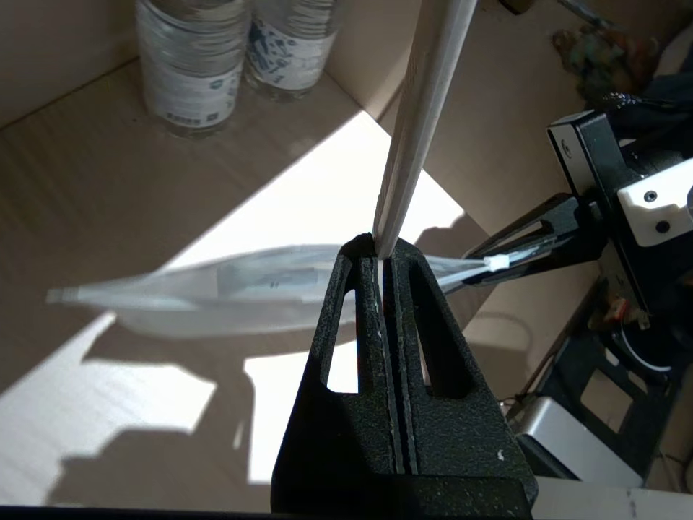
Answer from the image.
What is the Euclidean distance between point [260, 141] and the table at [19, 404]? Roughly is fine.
Approximately 26cm
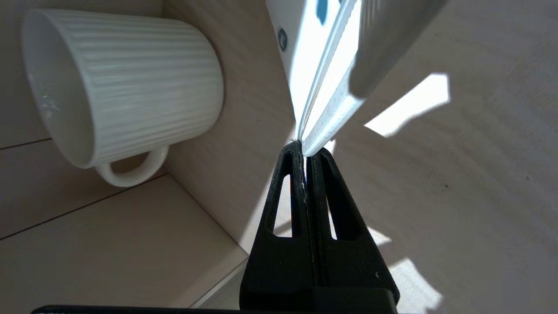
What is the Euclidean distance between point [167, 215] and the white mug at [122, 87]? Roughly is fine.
Approximately 15cm
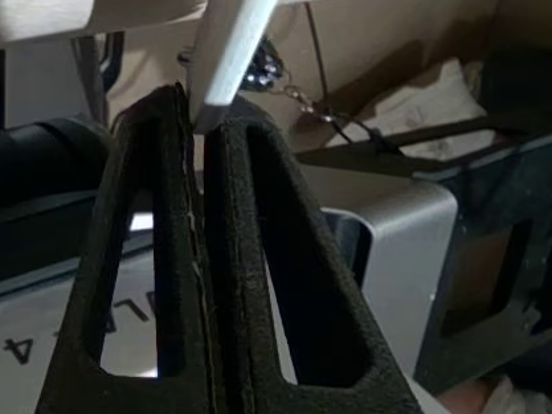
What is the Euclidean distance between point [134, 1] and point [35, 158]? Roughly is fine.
Approximately 28cm
